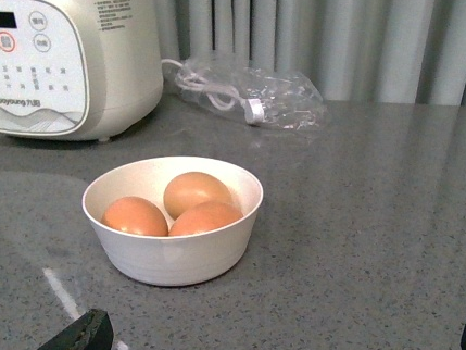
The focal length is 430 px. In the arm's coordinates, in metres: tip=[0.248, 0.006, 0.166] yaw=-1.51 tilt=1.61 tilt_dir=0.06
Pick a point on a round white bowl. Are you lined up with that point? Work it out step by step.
Round white bowl: at (173, 254)
Where the gripper would land if lowered vertically: below the picture
Gap right in the picture: about -0.051 m
Gap up in the picture: about 0.136 m
Picture right, in the arm's axes = (cos(yaw), sin(yaw)) = (cos(-1.51), sin(-1.51)) = (0.061, -0.998)
Picture up, in the arm's axes = (-sin(yaw), cos(yaw)) = (0.998, 0.061)
Move = gap right * picture right + gap up * picture up = -0.051 * (0.061, -0.998) + 0.136 * (0.998, 0.061) = (0.133, 0.059) m
New position = tip + move = (0.248, 0.006) + (0.133, 0.059) = (0.381, 0.065) m
Distance to move = sqrt(0.133^2 + 0.059^2) = 0.145 m
Lined up (within 0.02 m)? 0.145 >= 0.02, so no
